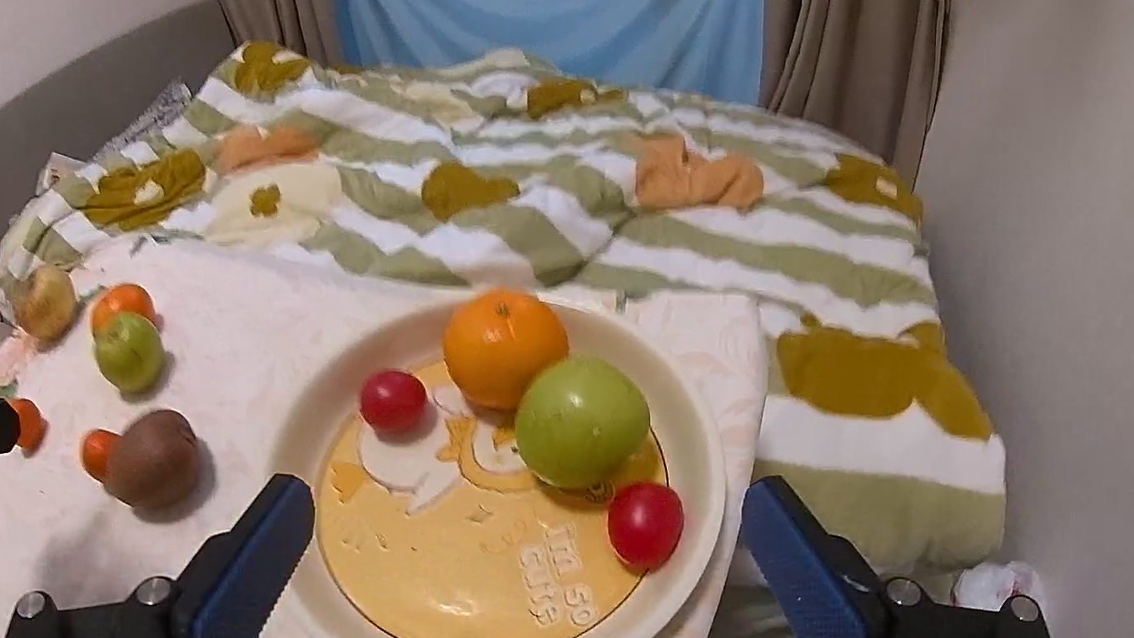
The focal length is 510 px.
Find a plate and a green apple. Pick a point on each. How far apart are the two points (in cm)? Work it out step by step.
Plate: pixel (456, 581), depth ≈ 19.2 cm
Green apple: pixel (581, 420), depth ≈ 19.4 cm
Gap in the image plane ≈ 8.5 cm
Depth gap = 19.4 − 19.2 = 0.2 cm
Distance = √(gap in the image plane² + depth gap²) = √(8.5² + 0.2²) = 8.5 cm
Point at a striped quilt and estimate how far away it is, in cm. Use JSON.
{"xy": [442, 175], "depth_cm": 73.1}
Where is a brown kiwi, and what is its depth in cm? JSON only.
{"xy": [156, 457], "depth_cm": 20.4}
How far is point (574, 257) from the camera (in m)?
0.63
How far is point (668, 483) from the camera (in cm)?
21.2
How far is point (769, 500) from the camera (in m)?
0.10
